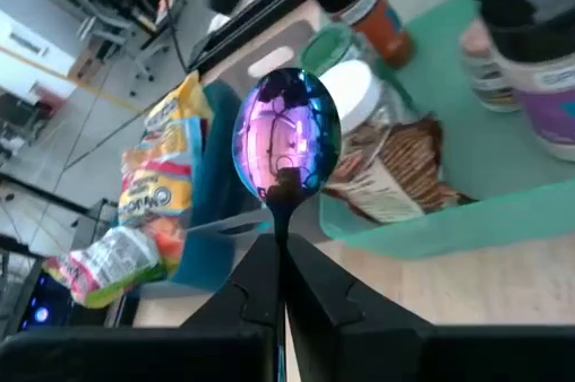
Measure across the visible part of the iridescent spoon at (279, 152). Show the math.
True size: about 3.1 cm
Edge pixels: (234, 126), (326, 180)
Apparent size = sqrt((326 - 234)^2 + (180 - 126)^2) = 107 px
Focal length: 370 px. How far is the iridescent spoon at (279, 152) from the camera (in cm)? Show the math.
Depth = focal length * true size / apparent size = 370 * 3.1 / 107 = 10.7 cm
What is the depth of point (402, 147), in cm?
17.3
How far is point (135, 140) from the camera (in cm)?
346.6
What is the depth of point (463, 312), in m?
0.211
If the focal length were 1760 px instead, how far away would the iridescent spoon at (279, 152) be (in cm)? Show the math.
Depth = focal length * true size / apparent size = 1760 * 3.1 / 107 = 51.0 cm
